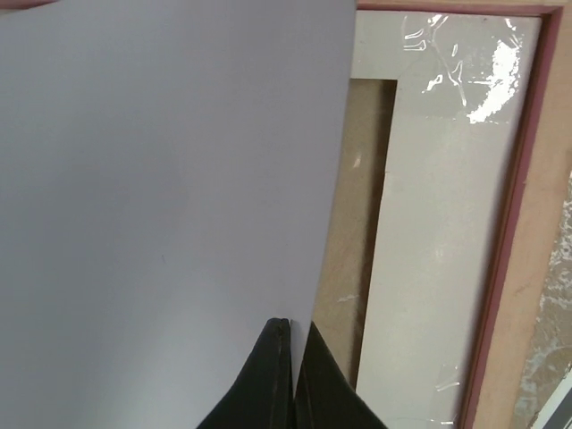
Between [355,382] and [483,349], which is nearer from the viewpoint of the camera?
[483,349]

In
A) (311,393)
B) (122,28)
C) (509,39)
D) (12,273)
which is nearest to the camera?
(311,393)

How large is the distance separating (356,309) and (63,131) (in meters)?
0.180

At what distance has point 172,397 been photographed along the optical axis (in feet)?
0.648

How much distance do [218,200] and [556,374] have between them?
0.600 feet

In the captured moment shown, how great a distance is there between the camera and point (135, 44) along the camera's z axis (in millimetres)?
165

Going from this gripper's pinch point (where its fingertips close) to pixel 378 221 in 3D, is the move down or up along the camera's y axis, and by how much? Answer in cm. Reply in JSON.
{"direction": "up", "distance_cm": 3.1}

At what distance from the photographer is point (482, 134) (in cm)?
15.0

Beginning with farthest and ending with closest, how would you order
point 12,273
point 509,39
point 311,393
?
point 12,273, point 509,39, point 311,393

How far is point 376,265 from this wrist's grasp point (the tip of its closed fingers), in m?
0.084

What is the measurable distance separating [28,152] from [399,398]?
0.240 m

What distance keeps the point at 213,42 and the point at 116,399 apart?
8.10 inches

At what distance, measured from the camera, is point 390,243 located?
165 millimetres

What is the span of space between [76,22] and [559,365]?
0.286 meters

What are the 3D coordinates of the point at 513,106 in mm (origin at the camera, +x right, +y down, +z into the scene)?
(95, -46, 146)

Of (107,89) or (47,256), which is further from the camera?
(47,256)

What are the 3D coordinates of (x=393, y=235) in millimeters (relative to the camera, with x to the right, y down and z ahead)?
(50, 9, 164)

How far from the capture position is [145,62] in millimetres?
165

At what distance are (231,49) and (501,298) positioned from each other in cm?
16.0

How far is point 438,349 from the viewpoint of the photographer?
17.1 centimetres

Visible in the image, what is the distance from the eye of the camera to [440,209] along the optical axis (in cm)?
15.8

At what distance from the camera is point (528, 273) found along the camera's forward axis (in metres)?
0.142

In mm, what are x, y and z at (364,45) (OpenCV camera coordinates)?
(33, -73, 149)

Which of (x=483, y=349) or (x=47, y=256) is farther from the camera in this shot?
(x=47, y=256)

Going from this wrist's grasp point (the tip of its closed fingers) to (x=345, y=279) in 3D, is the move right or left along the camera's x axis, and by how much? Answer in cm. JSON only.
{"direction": "right", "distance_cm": 2.7}

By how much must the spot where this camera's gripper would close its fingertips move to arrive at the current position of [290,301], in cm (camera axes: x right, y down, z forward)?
(0.0, 1.0, 8.1)

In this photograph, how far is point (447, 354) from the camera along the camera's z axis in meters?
0.171
